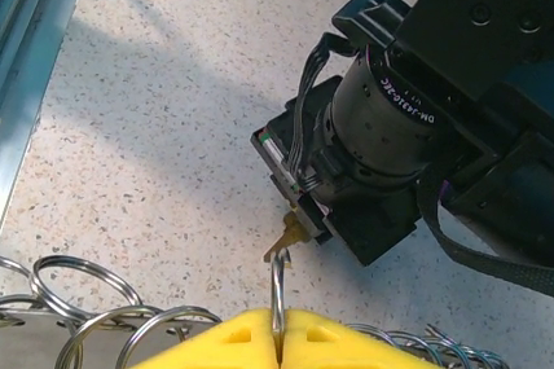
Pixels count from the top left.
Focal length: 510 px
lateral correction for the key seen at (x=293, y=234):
Right
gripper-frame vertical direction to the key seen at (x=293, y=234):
Down
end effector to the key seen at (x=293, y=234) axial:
9 in
